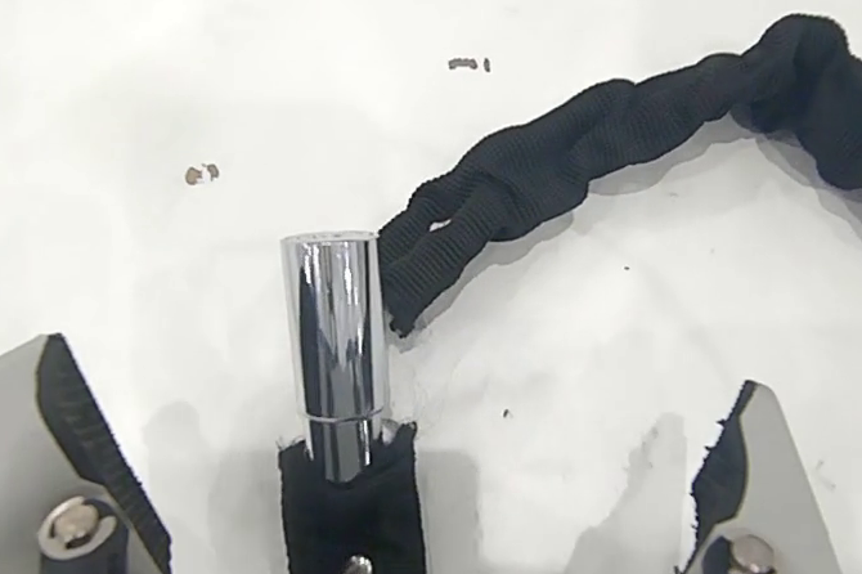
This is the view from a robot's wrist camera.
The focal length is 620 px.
real length of the chrome lock cylinder?
[A] 5 cm [B] 2 cm [C] 10 cm [D] 1 cm
-> A
4 cm: is the chrome lock cylinder wider than that?
[A] Yes [B] No
-> B
So how far away from us is the chrome lock cylinder in this picture?
[A] 11 cm [B] 22 cm [C] 3 cm [D] 6 cm
-> A
